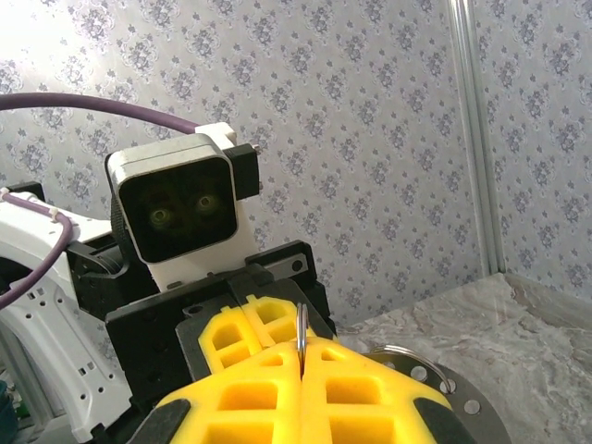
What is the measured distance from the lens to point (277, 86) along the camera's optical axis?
71.0 cm

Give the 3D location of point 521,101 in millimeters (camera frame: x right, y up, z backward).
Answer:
(430, 233, -687)

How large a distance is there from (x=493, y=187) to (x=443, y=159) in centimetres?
13.3

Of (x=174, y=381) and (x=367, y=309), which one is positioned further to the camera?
(x=367, y=309)

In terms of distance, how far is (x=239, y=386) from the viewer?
72mm

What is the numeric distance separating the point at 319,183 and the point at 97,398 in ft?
1.73

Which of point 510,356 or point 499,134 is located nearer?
point 510,356

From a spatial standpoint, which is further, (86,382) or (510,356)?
(510,356)

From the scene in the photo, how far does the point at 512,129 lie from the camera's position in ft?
2.38

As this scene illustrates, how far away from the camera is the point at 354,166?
0.77m

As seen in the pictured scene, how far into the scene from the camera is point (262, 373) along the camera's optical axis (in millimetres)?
73

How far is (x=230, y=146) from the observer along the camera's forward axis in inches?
6.02

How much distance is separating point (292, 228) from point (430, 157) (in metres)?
0.35

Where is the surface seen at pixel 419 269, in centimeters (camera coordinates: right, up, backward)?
(28.7, -11.1, -84.8)

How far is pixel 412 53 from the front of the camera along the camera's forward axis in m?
0.76

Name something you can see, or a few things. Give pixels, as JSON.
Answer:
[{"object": "thin ring", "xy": [301, 319]}]

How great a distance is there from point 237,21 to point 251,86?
0.390 feet

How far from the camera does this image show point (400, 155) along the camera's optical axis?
0.79 m
